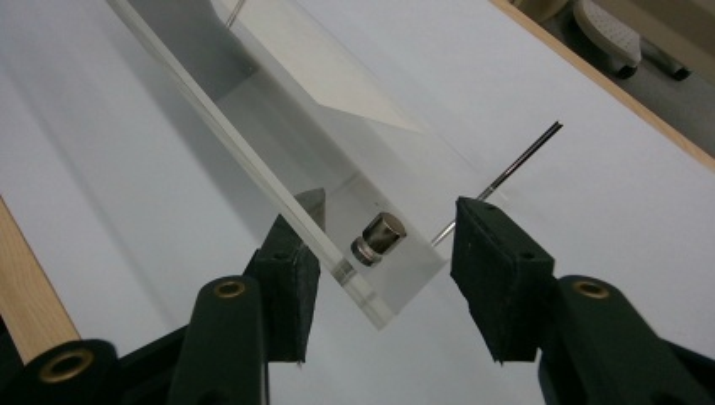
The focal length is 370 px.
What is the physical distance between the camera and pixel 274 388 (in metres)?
0.185

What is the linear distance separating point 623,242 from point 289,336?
31.0cm

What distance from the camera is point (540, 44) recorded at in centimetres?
41.5

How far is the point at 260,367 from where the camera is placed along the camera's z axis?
0.051 m

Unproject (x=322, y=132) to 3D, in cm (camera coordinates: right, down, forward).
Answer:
(-2.6, -5.3, 27.8)

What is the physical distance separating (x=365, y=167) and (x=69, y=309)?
191 mm

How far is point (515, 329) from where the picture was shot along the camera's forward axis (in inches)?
2.94

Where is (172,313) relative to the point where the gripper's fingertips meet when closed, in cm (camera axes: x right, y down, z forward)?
(-10.7, 5.2, 8.2)

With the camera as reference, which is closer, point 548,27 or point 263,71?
point 263,71

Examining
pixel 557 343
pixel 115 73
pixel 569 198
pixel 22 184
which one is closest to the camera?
pixel 557 343

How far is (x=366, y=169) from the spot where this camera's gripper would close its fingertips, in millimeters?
158

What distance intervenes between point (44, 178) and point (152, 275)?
0.306 ft

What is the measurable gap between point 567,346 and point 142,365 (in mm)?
70

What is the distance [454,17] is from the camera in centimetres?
40.5

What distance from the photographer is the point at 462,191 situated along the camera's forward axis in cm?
27.8

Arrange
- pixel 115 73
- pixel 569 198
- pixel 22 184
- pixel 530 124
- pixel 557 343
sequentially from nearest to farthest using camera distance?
pixel 557 343, pixel 22 184, pixel 115 73, pixel 569 198, pixel 530 124

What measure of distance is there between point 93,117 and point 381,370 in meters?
0.246

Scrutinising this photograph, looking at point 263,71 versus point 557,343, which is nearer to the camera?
point 557,343

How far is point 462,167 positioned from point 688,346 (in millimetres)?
197

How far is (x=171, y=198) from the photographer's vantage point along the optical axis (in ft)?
0.741

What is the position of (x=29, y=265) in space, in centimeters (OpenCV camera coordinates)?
(-17.5, 3.4, 19.4)

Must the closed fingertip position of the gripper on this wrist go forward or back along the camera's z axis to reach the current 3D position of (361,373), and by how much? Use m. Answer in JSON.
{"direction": "forward", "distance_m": 0.084}

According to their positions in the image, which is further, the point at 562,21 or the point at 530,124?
the point at 562,21

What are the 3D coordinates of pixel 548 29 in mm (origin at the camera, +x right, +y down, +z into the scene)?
(871, -783, 1652)

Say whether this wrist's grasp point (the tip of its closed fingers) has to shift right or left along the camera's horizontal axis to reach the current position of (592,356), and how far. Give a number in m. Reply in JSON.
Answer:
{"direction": "right", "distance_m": 0.025}

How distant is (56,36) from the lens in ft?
0.896

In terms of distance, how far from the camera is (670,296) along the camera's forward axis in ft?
0.892
